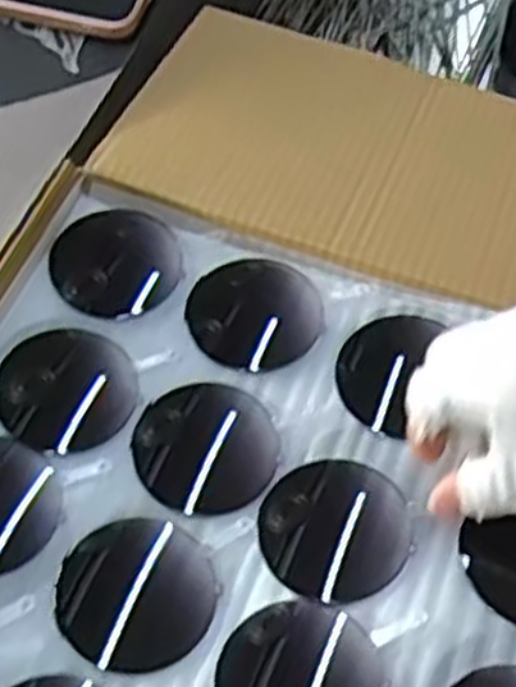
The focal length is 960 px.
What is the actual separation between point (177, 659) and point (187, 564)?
4.0 cm

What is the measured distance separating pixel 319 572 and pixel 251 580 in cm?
10.9

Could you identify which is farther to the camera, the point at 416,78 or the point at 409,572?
the point at 416,78

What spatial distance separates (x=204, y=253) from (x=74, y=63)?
0.14 metres

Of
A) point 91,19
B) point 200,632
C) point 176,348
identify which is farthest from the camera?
point 91,19

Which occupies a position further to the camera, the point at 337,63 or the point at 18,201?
the point at 337,63

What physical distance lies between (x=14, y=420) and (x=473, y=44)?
47.3 centimetres

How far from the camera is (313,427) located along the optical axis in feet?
1.45

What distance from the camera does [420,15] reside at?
2.519 ft

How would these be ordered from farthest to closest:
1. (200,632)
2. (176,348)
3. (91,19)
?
(91,19)
(176,348)
(200,632)

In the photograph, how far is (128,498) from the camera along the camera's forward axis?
42.1 centimetres

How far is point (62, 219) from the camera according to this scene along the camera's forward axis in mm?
489

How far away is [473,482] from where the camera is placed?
1.252 ft

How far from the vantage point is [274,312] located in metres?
0.57

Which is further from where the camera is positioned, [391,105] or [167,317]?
[391,105]

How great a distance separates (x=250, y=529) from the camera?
412mm

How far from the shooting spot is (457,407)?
1.215ft

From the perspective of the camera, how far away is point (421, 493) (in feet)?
1.38

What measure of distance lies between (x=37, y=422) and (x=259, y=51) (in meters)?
0.26

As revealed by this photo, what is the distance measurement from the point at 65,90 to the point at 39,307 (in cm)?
13.8

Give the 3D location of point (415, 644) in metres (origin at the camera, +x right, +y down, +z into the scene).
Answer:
(0.062, 0.119, 0.379)

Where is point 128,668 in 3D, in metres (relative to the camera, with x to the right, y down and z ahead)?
(-0.052, 0.131, 0.385)

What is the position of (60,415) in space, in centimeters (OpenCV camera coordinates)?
(-11.3, 4.1, 54.9)
